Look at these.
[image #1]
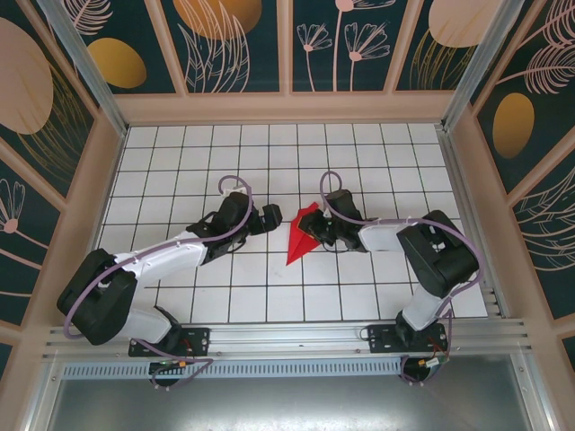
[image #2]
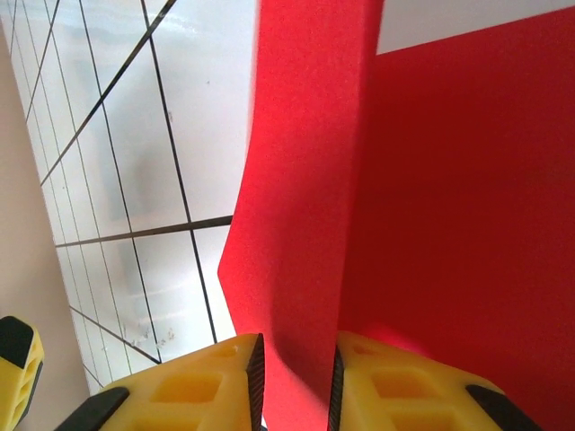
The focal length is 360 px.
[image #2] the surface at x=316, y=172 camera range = 9 cm
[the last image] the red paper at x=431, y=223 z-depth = 9 cm
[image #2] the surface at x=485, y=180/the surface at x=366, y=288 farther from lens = the surface at x=366, y=288
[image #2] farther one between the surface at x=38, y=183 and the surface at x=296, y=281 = the surface at x=38, y=183
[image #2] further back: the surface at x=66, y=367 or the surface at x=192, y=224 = the surface at x=66, y=367
